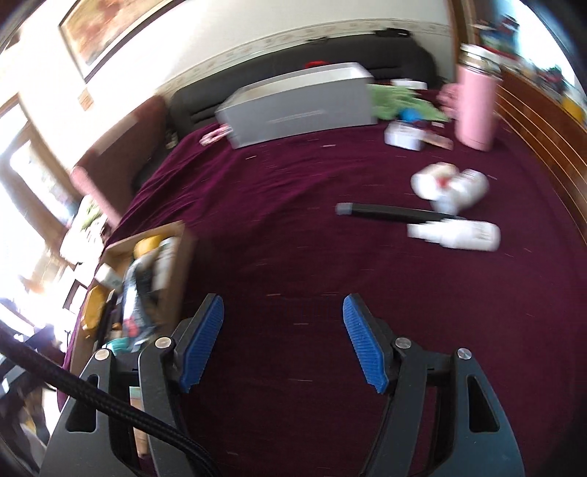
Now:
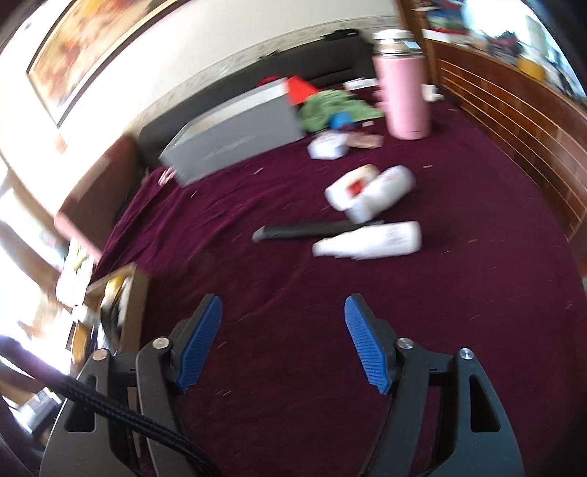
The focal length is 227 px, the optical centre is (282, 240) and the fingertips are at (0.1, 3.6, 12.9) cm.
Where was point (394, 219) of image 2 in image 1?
[473, 218]
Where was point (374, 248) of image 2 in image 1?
[462, 240]
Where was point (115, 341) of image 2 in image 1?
[150, 307]
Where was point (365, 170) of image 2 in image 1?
[447, 166]
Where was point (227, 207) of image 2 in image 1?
[297, 176]
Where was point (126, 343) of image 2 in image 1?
[164, 311]
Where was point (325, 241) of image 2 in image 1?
[418, 225]
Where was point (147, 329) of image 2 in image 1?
[190, 298]
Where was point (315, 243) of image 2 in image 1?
[409, 225]
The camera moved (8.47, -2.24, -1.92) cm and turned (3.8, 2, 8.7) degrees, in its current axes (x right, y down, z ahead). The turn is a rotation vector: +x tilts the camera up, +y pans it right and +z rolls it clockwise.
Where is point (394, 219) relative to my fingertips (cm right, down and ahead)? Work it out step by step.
In image 1: (473, 218)
Lens distortion: too large to triangulate
Depth ≈ 22.3 cm
Right of the camera ≈ 12.2 cm
Down from the camera ≈ -2.3 cm
Offset = (right, down, depth) − fingertips = (12.2, -2.3, 22.3) − (0.1, 3.6, 12.9) = (12.1, -5.9, 9.4) cm
Between the fingers? no
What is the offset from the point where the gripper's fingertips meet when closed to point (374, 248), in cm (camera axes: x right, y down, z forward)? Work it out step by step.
In image 1: (462, 240)
Lens distortion: too large to triangulate
Depth ≈ 19.2 cm
Right of the camera ≈ 8.3 cm
Down from the camera ≈ 0.7 cm
Offset = (right, down, depth) − fingertips = (8.3, 0.7, 19.2) − (0.1, 3.6, 12.9) = (8.2, -2.9, 6.3) cm
Between the fingers? no
